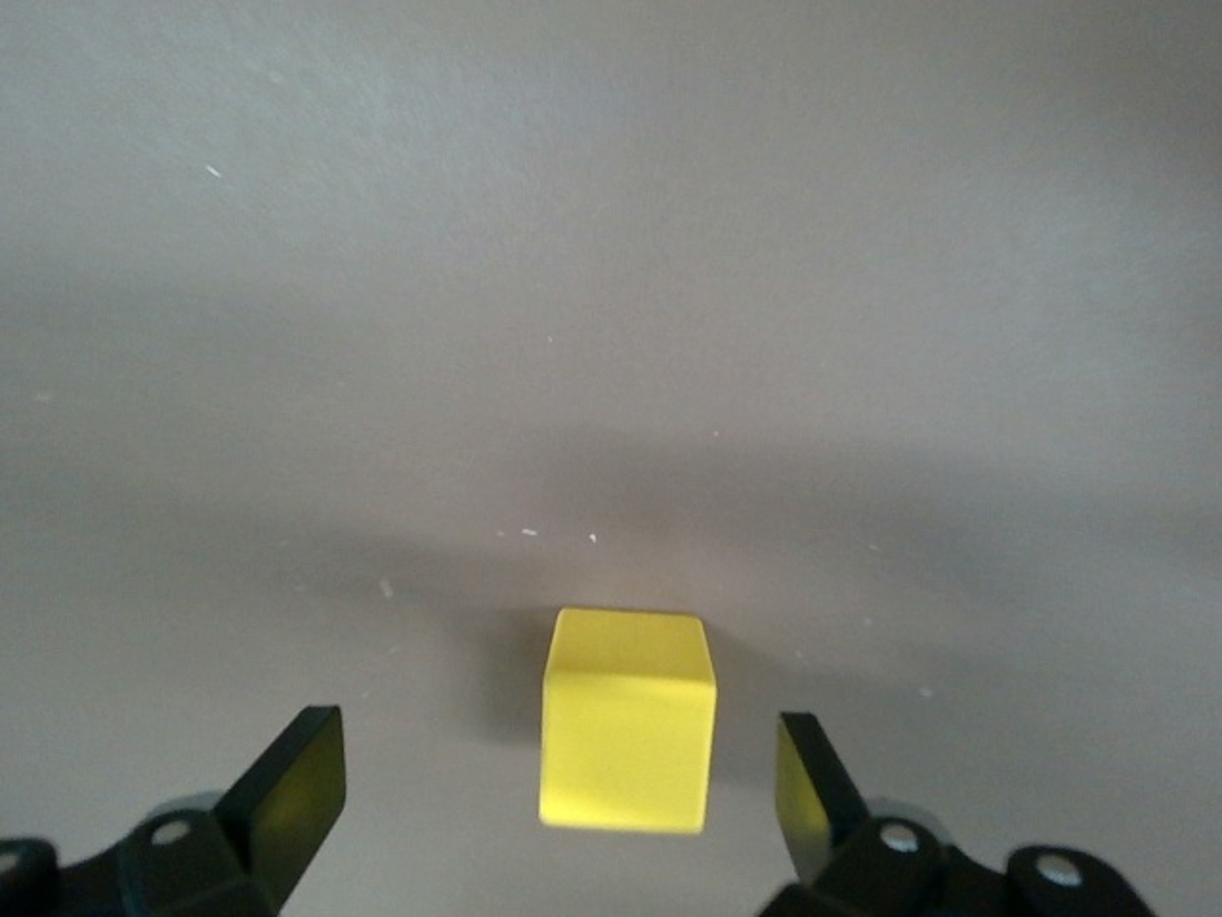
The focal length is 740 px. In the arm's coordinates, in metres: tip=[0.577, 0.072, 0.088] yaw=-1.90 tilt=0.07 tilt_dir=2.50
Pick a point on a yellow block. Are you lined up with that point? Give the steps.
Yellow block: at (629, 719)
Where the gripper would land: (587, 587)
Offset right in the image ≈ 0.014 m
Offset up in the image ≈ -0.020 m
Image right, in the arm's axes = (cos(yaw), sin(yaw)) = (cos(-1.90), sin(-1.90)) = (-0.323, -0.946)
Image up, in the arm's axes = (-sin(yaw), cos(yaw)) = (0.946, -0.323)
Move = offset right × image right + offset up × image up = 0.014 × (-0.323, -0.946) + (-0.020) × (0.946, -0.323) = (-0.023, -0.007) m
Target = tip + move = (0.577, 0.072) + (-0.023, -0.007) = (0.554, 0.065) m
Distance to move = √((-0.023)² + (-0.007)²) = 0.024 m
Lined up (within 0.02 m)? 0.024 ≥ 0.02, so no
